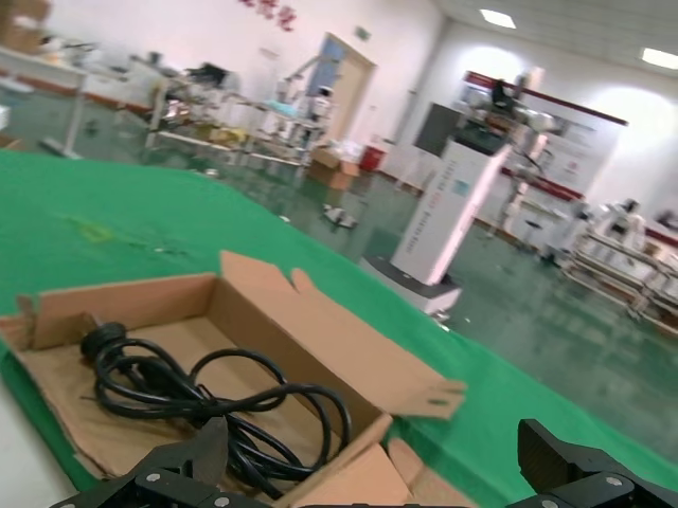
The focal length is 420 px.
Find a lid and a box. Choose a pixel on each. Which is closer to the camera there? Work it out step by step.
Lid: pixel (389, 376), depth ≈ 46.4 cm
Box: pixel (333, 171), depth ≈ 572.6 cm
Comparison: 46.4 < 572.6
Closer: lid
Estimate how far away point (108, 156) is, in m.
3.513
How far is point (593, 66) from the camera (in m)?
5.787
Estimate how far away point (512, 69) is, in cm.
621.8
